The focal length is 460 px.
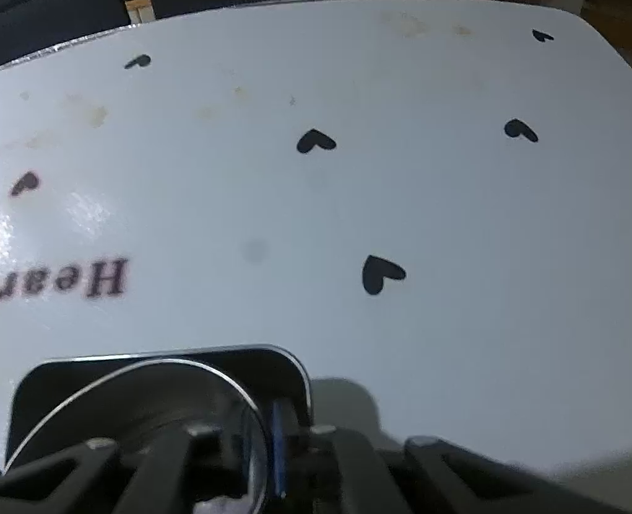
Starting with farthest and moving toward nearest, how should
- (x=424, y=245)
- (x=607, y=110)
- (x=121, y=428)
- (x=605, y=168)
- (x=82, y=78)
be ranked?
(x=82, y=78) → (x=607, y=110) → (x=605, y=168) → (x=424, y=245) → (x=121, y=428)

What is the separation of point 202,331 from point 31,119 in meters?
0.31

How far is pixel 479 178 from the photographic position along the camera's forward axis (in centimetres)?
29.9

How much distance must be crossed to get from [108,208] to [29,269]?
0.07 metres

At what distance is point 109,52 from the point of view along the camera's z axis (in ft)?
1.42

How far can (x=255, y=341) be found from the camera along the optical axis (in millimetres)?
238

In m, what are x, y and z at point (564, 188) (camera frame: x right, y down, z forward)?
(0.179, -0.053, 0.295)

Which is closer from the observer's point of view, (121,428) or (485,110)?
(121,428)

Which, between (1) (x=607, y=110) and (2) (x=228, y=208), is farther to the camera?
(1) (x=607, y=110)

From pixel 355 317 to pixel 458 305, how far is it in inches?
2.32

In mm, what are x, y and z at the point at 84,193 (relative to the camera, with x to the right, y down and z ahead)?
(-169, -51, 309)

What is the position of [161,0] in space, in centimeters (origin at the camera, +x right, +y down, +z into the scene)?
(-26.8, -48.4, 72.5)

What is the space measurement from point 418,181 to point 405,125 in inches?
2.29

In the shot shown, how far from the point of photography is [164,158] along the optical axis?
12.71 inches

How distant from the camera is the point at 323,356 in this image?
232 millimetres

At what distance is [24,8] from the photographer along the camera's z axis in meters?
0.67

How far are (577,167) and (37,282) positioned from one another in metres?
0.40

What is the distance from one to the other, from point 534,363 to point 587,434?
1.96 inches

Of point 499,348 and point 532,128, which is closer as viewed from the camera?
point 499,348

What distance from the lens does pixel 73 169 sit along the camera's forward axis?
325mm

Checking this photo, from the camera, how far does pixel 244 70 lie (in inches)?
15.07

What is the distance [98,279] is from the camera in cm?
26.5

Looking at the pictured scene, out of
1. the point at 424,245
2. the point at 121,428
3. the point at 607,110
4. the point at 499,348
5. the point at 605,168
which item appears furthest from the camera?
the point at 607,110
